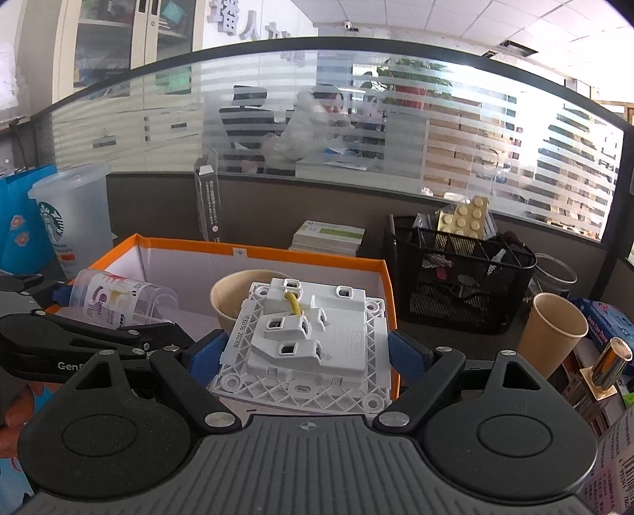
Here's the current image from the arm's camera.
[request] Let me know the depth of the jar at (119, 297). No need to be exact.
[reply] 178 millimetres
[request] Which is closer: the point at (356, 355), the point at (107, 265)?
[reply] the point at (356, 355)
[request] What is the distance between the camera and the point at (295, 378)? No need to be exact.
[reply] 110 millimetres
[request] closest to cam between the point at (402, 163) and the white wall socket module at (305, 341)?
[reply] the white wall socket module at (305, 341)
